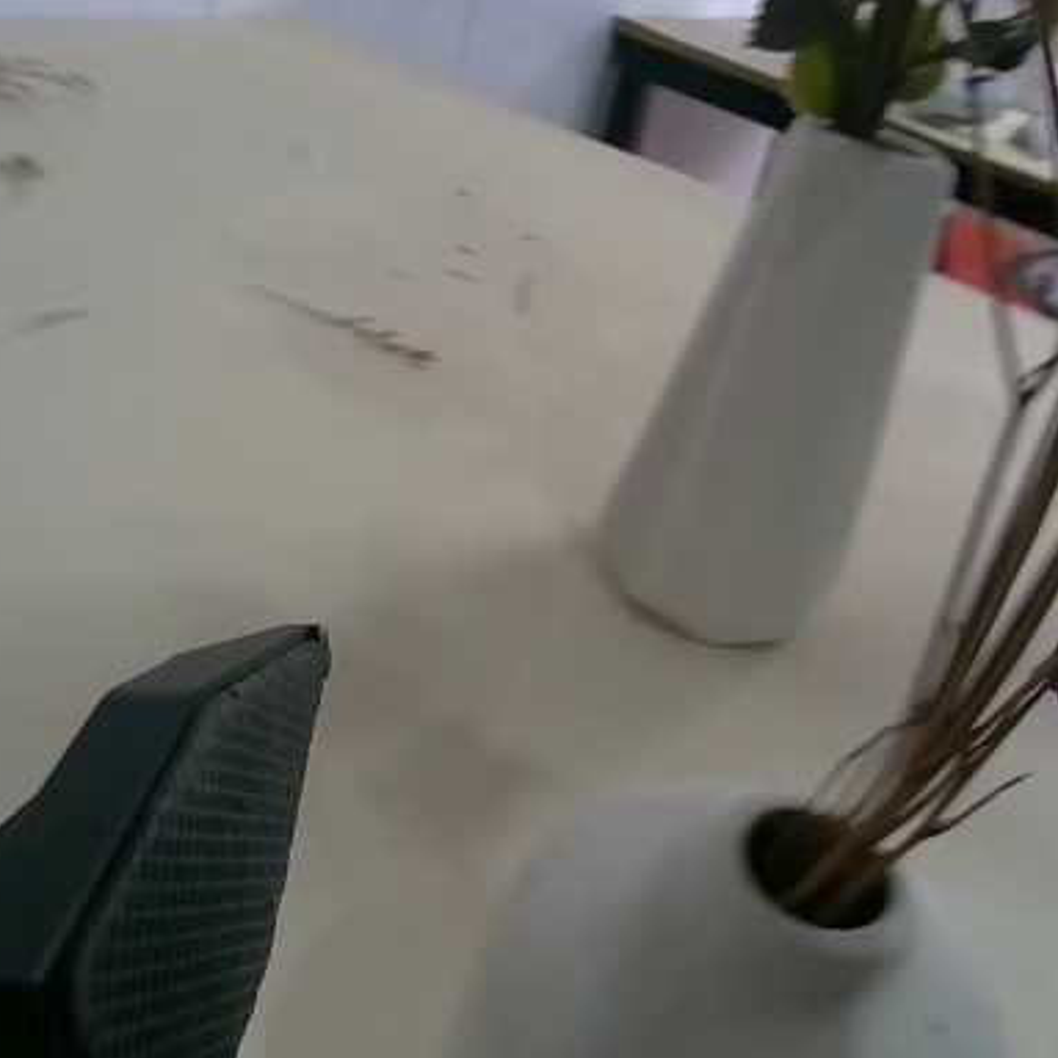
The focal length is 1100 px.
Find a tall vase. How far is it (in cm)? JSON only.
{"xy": [733, 509], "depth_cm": 29.9}
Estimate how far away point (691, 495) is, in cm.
30.0
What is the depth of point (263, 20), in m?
0.84
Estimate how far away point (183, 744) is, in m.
0.07
